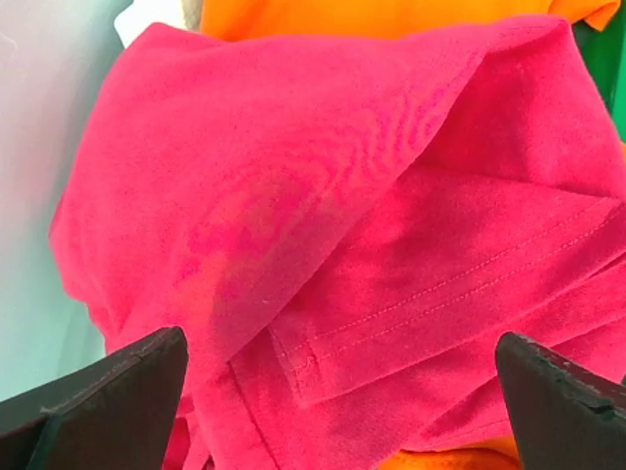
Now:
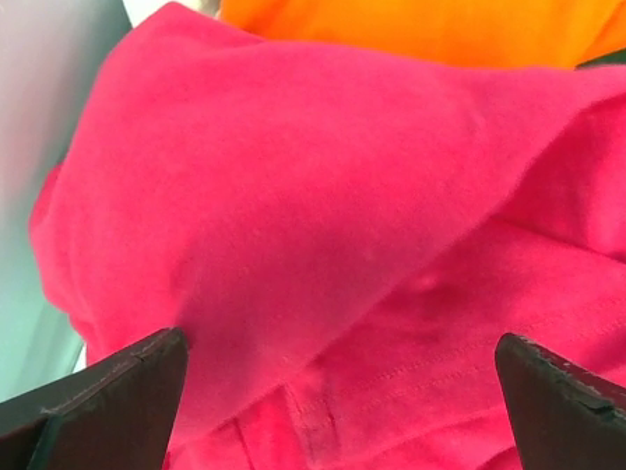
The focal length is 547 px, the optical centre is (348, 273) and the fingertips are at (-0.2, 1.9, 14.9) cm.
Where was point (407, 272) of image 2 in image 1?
[361, 210]
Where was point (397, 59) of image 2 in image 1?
[343, 37]
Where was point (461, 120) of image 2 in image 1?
[392, 73]
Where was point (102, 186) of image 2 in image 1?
[103, 179]
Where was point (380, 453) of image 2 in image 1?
[364, 389]
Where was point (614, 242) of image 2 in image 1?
[554, 174]
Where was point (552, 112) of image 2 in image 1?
[469, 53]
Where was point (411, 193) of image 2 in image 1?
[355, 140]
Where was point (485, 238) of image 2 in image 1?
[439, 185]
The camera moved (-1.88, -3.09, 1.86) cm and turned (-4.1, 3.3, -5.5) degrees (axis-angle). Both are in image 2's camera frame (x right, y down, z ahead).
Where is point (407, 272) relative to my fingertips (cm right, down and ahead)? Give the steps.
Same point in image 1: (361, 210)
Lens distortion: small
Corrected for the turn = (361, 210) rotated by (4.1, -3.3, 5.5) degrees = (337, 170)
Disparity in y = 170 − 272 = -102 px
Pixels from centre = 170 − 273 = -103 px
Depth = (focal length × move down − pixels from centre × move ahead) / disparity = (547 × (-3.09) − (-103) × 1.86) / (-102) = (-1690.23 − (-191.58)) / (-102) = -1498.65 / (-102) = 14.7 cm
Right of the camera = (x − centre x) × depth / focal length = (407 − 348) × 14.7 / 547 = 1.6 cm
Down from the camera = (y − centre y) × depth / focal length = (272 − 273) × 14.7 / 547 = 0.0 cm
From the fingertips = (right, down, depth) − fingertips = (1.6, 0.0, 14.7) − (-0.2, 1.9, 14.9) = (1.8, -1.9, -0.2) cm
Is that point where the fingertips would close? maybe
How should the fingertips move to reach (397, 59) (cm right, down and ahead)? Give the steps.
Same point in image 1: (343, 37)
Lens distortion: small
Corrected for the turn = (343, 37) rotated by (4.1, -3.3, 5.5) degrees = (336, -12)
Disparity in y = -12 − 59 = -71 px
Pixels from centre = -12 − 273 = -285 px
Depth = (focal length × move down − pixels from centre × move ahead) / disparity = (547 × (-3.09) − (-285) × 1.86) / (-71) = (-1690.23 − (-530.1)) / (-71) = -1160.13 / (-71) = 16.3 cm
Right of the camera = (x − centre x) × depth / focal length = (397 − 348) × 16.3 / 547 = 1.5 cm
Down from the camera = (y − centre y) × depth / focal length = (59 − 273) × 16.3 / 547 = -6.4 cm
From the fingertips = (right, down, depth) − fingertips = (1.5, -6.4, 16.3) − (-0.2, 1.9, 14.9) = (1.7, -8.3, 1.4) cm
Is that point where the fingertips would close? no
